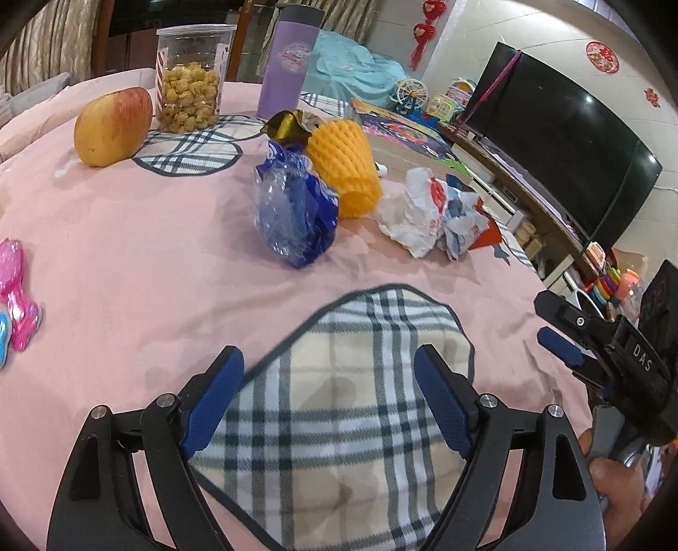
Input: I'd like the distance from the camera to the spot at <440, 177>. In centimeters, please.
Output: 30.9
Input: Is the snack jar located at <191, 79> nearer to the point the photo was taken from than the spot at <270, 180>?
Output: no
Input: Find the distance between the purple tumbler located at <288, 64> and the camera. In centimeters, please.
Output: 26.7
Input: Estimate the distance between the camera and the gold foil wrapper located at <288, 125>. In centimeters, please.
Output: 20.0
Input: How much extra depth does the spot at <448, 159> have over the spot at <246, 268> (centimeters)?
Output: 16.9
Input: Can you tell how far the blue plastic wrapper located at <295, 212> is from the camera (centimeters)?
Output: 14.5
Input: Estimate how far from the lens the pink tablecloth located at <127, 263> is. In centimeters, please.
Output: 12.8
